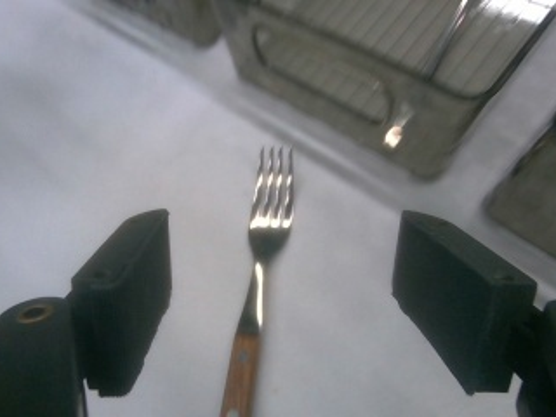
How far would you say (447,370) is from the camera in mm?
184

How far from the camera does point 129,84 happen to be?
27.5 cm

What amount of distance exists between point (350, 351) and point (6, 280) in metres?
0.218

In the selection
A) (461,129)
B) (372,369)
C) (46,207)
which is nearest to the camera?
(461,129)

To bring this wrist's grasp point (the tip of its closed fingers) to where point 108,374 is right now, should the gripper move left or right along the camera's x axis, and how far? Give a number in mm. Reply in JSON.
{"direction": "left", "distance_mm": 31}

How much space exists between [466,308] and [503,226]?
15.0cm

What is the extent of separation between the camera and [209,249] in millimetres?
221

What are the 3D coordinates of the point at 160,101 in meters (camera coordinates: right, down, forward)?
(-0.084, -0.077, 0.265)

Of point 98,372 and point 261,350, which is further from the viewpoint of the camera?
point 261,350

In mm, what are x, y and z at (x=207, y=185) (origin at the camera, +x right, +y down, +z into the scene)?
(-45, -15, 236)

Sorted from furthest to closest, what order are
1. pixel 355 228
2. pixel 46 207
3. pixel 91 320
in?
1. pixel 46 207
2. pixel 355 228
3. pixel 91 320

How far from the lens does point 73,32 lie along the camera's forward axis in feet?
0.998

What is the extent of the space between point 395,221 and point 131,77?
21.5cm

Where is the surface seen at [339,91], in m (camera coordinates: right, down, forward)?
(0.039, -0.075, 0.245)

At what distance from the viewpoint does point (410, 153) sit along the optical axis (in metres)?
0.200

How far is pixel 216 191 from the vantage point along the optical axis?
233mm

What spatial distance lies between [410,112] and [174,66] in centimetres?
18.1

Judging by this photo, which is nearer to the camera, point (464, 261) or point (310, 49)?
point (464, 261)

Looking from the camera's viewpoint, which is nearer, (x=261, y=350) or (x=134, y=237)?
(x=134, y=237)

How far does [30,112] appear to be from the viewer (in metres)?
0.280

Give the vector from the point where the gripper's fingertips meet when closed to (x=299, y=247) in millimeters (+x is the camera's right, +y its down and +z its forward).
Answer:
(12, 15, 101)

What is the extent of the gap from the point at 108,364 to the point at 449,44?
0.860ft

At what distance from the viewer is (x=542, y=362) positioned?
64mm

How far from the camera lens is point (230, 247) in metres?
0.219

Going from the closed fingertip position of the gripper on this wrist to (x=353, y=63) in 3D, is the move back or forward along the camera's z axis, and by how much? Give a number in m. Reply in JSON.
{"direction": "forward", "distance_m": 0.058}

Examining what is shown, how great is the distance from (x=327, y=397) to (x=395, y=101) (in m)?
0.143

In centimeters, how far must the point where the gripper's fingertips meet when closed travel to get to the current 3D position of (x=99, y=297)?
5.9
